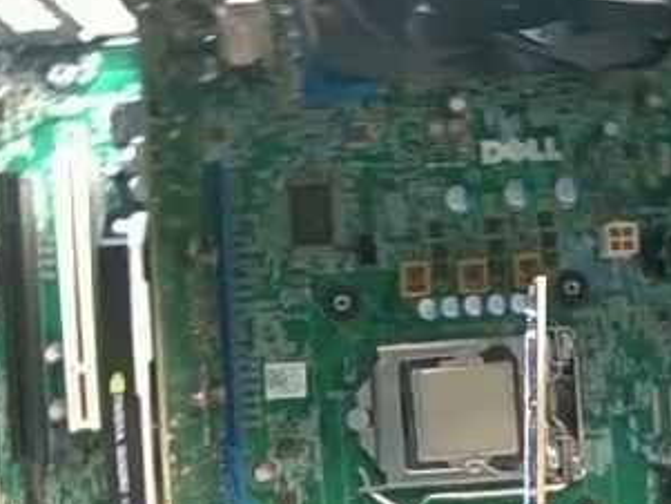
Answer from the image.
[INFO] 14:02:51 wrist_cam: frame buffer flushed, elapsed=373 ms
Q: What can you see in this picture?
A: A green Dell computer circuit board with a square metal processor in its socket, several small electronic components, and some expansion slots on the left.
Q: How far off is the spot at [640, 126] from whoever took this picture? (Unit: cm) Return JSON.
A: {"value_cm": 28.8}
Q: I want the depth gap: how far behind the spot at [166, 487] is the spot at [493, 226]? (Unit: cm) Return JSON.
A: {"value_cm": 7.1}
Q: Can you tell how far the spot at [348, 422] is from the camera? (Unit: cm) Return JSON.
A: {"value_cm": 28.2}
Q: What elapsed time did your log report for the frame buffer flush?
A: The log reported an elapsed time of 373 ms.
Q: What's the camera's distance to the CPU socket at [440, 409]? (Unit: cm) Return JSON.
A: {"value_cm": 27.8}
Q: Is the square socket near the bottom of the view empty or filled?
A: Filled with a processor
